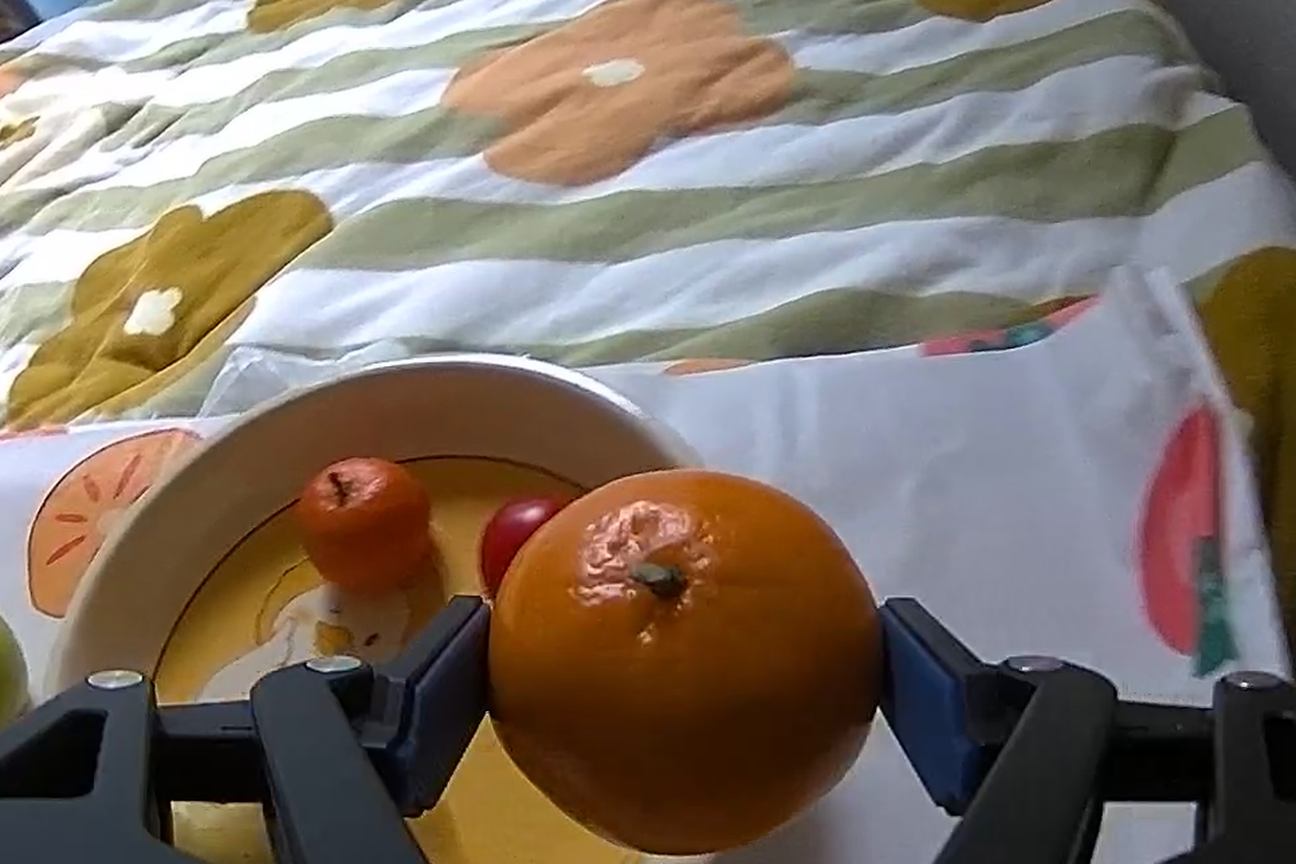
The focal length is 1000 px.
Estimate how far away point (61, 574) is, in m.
0.302
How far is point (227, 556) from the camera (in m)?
0.288
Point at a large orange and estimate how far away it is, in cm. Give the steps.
Pixel: (680, 635)
Edges: (490, 662), (879, 662)
Size in the image = 879 - 490 = 389 px
Physical size: about 4.7 cm
Distance from the camera = focal length * physical size / size in the image = 1000 * 4.7 / 389 = 12.1 cm
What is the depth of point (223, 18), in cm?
104.4
